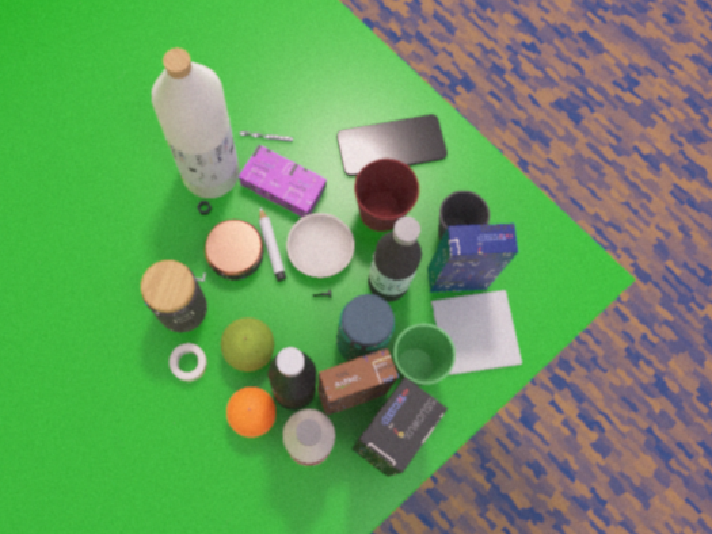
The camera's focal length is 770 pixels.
depth difference (the marker located at <271, 247> farther than the box located at <399, 428>)	8.9 inches.
depth offset the spot at pixel <437, 481> relative to the spot at pixel <243, 396>	27.0 inches.
sensor-to-spot at pixel <349, 339> distance	38.3 inches.
Euclidean the box located at <399, 428>–the spot at pixel <349, 339>	5.4 inches.
3D distance between the spot at pixel <61, 502> and the marker located at <271, 247>	17.9 inches.
est. distance the spot at pixel <437, 481> to the spot at pixel <239, 269>	33.2 inches.
measured distance the spot at pixel <243, 396> to the spot at pixel <410, 362>	9.5 inches.
farther from camera (the spot at pixel <61, 502> vs the spot at pixel <98, 64>)	The spot at pixel <98, 64>.
